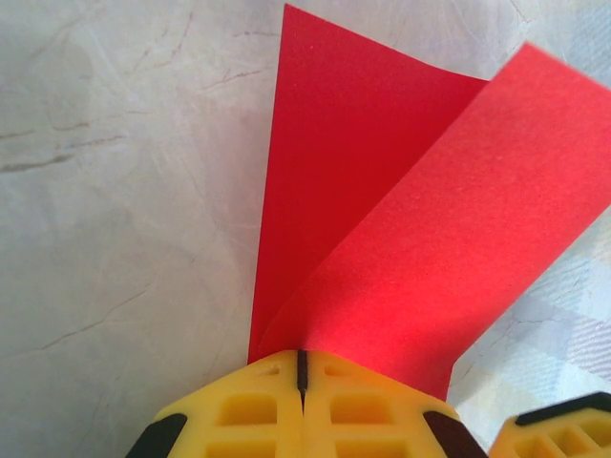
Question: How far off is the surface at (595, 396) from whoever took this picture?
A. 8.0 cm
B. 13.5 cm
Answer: B

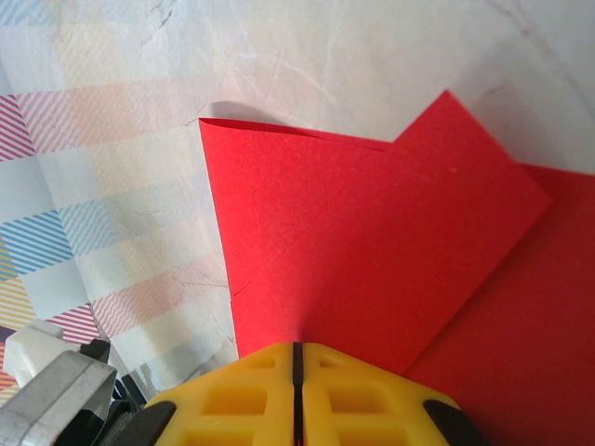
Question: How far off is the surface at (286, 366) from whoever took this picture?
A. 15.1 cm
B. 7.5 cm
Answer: B

